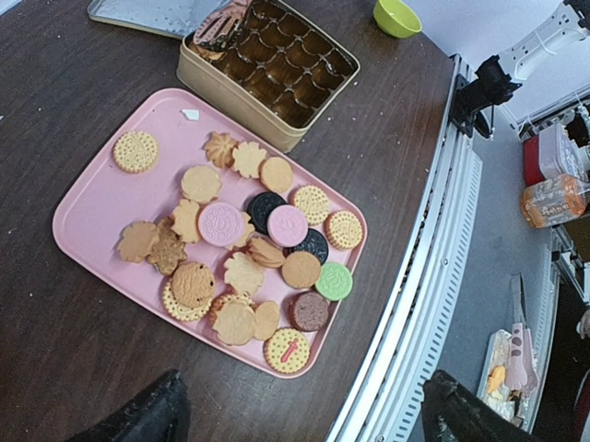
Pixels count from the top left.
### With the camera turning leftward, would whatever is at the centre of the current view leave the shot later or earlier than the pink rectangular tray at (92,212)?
Earlier.

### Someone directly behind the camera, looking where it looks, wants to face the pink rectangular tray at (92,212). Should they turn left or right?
Left.

